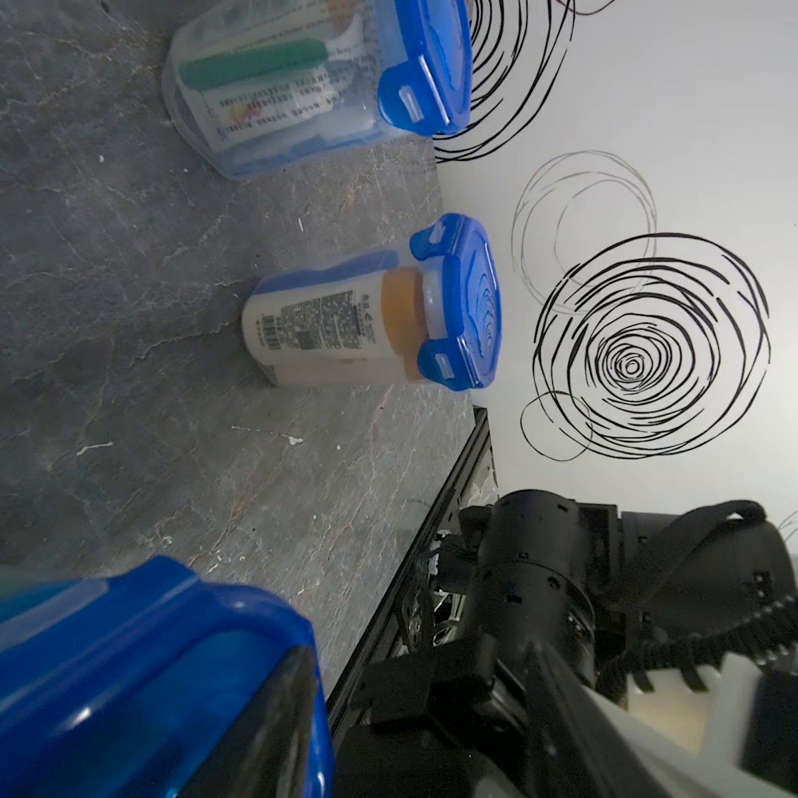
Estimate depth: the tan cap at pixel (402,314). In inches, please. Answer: 9.0
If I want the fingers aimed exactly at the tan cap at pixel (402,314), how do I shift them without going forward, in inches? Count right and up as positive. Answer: -0.3, 0.9
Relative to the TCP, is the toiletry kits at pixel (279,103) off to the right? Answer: nope
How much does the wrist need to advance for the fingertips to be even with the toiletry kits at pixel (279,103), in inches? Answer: 7.6
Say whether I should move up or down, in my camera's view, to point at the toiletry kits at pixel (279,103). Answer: up
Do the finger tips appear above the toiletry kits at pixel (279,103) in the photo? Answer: nope
